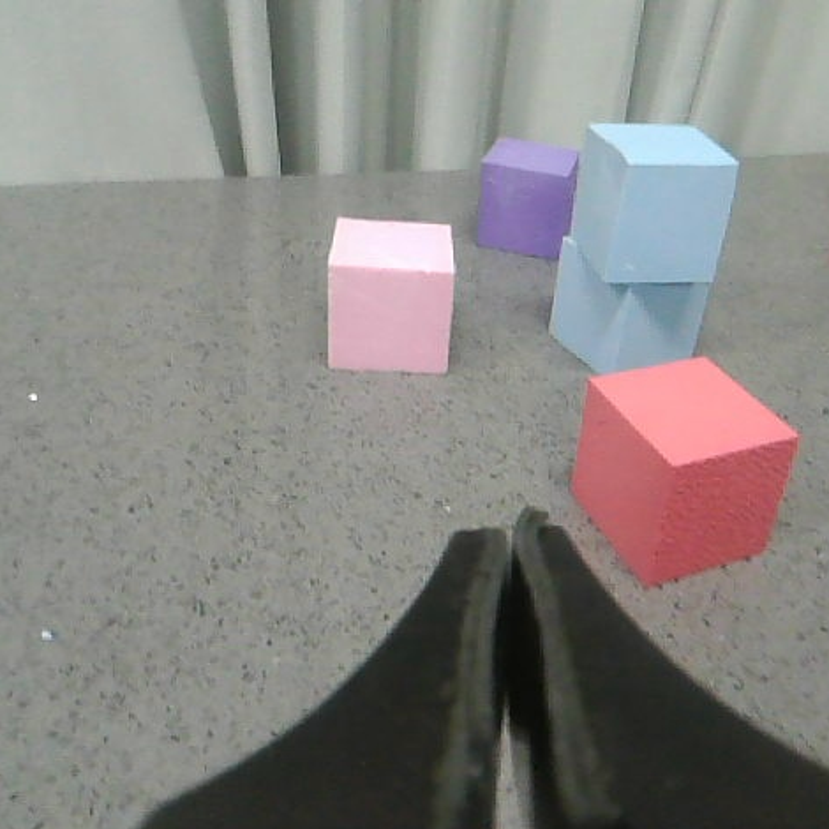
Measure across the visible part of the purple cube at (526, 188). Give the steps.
Real size ≈ 7.8 cm
Endpoints: (518, 252), (532, 142)
Size in pixels = sqrt((532 - 518)^2 + (252 - 142)^2) = 111 px
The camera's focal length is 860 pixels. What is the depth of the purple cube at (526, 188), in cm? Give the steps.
Depth = focal length * real size / size in pixels = 860 * 7.8 / 111 = 60.4 cm
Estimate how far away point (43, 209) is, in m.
0.580
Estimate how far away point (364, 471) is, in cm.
38.4
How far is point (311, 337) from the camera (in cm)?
47.7
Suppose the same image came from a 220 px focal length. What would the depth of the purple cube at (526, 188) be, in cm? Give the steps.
Depth = focal length * real size / size in pixels = 220 * 7.8 / 111 = 15.5 cm
